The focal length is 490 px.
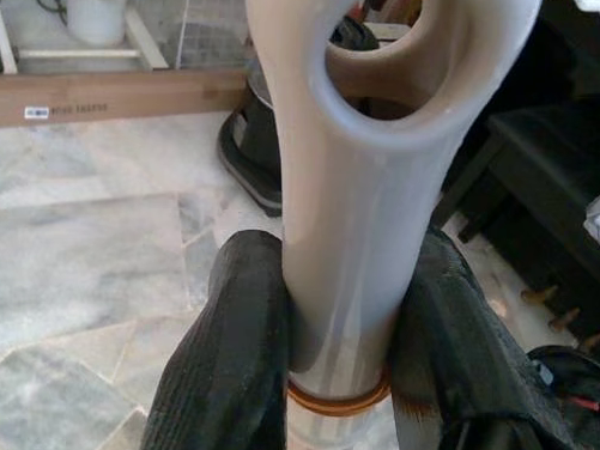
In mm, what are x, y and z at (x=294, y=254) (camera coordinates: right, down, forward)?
(-1, 4, 75)

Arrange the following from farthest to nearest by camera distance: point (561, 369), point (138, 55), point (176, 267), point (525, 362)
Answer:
1. point (138, 55)
2. point (176, 267)
3. point (561, 369)
4. point (525, 362)

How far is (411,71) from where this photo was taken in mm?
66

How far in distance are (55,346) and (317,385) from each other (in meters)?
0.887

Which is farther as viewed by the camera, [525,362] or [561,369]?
[561,369]

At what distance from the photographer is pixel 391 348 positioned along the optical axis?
0.088 metres

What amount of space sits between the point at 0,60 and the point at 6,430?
33.17 inches

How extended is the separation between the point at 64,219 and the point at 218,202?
334 millimetres

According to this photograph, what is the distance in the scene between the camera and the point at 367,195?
0.062m

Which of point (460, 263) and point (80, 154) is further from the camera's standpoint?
point (80, 154)

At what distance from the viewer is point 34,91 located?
1.087 metres

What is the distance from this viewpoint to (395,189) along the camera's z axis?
6.1cm

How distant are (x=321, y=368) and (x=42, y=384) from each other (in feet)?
2.846

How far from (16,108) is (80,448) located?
750 millimetres

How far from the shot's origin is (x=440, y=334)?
66 mm

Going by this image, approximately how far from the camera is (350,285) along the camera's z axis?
2.80 inches

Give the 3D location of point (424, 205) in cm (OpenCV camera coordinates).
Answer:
(1.7, -0.3, 6.6)

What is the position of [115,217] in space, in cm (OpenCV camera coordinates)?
(-39.5, -1.7, 104.7)

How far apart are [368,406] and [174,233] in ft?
3.316

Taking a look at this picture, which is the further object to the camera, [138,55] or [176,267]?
[138,55]

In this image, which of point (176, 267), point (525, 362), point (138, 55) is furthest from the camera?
point (138, 55)

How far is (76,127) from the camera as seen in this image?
1172 millimetres

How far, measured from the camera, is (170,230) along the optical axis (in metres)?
1.070
